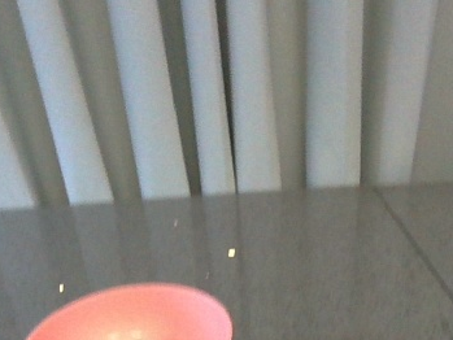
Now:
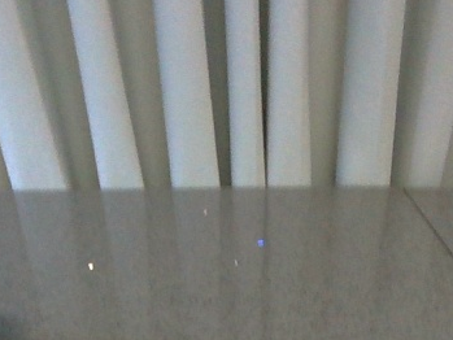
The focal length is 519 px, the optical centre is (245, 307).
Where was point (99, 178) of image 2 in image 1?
[67, 193]
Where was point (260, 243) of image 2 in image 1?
[231, 253]
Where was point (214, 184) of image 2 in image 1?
[184, 194]
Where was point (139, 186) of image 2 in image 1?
[108, 199]
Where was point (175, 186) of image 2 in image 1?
[145, 197]
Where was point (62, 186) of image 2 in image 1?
[30, 203]
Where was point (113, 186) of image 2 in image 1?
[82, 201]
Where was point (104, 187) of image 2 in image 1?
[73, 203]
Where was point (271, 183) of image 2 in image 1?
[242, 189]
